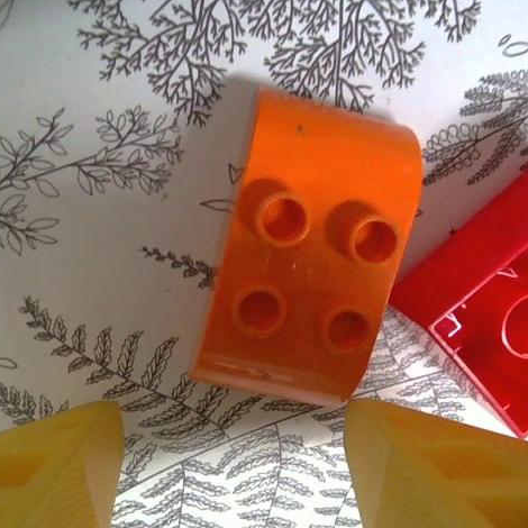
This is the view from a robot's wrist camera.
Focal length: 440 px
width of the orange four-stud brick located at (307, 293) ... 3.2 cm
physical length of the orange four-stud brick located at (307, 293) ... 5.7 cm
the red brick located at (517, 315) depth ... 8.0 cm
